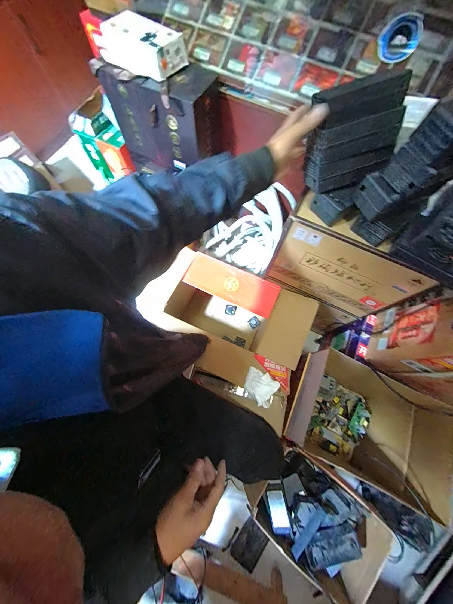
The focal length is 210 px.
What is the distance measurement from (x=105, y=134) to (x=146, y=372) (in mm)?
1083

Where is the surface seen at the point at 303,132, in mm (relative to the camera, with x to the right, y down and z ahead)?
(139, -306, 382)

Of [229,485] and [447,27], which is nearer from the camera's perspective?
[447,27]

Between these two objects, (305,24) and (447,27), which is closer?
(447,27)

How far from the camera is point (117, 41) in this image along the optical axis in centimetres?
69.5

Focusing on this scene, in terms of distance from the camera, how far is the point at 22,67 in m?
1.05

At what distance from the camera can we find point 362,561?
2.239 feet

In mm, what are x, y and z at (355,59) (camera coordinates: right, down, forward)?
(403, -756, 661)

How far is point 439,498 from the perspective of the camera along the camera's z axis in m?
0.55

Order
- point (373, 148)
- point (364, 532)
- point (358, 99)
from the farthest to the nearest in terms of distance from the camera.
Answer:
point (364, 532)
point (373, 148)
point (358, 99)

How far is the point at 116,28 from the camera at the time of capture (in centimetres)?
66.1

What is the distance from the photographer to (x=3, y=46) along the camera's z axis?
0.97 meters

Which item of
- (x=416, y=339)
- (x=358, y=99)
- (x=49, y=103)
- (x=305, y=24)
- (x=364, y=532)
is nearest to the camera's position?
(x=358, y=99)

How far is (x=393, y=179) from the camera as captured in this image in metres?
0.39

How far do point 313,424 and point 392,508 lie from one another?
365mm

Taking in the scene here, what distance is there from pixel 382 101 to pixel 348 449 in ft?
3.49

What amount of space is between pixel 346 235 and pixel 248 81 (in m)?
0.66

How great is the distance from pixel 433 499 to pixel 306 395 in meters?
0.39

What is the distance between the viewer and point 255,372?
68.5 centimetres

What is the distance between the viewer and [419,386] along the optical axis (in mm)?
626

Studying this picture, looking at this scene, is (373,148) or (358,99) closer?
(358,99)

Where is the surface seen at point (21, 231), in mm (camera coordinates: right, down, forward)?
(-146, -50, 151)

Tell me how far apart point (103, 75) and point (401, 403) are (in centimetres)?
155.1
